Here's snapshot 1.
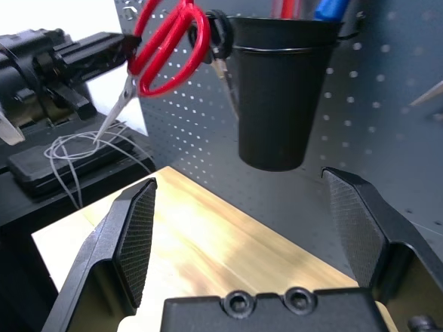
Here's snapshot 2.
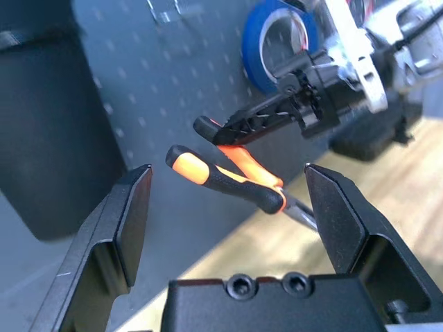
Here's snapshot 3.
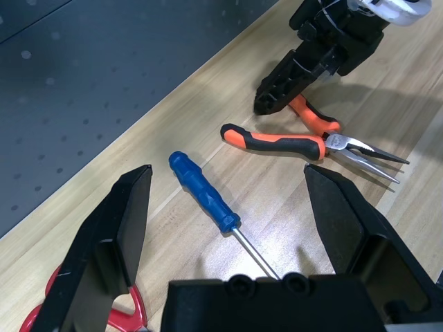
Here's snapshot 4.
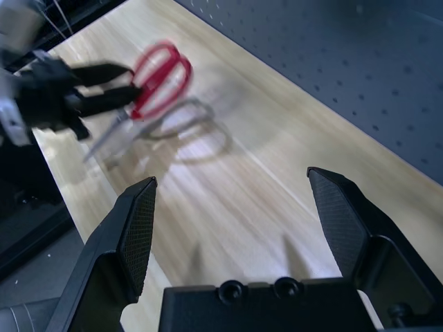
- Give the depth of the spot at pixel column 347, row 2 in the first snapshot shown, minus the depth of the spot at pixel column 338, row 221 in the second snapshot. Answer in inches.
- 4.7 inches
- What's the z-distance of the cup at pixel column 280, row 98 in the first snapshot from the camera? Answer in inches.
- roughly 8.0 inches
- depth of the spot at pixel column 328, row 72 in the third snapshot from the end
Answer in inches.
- roughly 7.8 inches
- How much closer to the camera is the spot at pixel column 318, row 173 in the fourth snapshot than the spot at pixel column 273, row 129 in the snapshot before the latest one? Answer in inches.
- 6.1 inches
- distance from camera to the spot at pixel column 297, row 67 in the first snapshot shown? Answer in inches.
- roughly 7.5 inches
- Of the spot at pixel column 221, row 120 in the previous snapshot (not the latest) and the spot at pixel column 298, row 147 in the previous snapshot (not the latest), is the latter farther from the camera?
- no
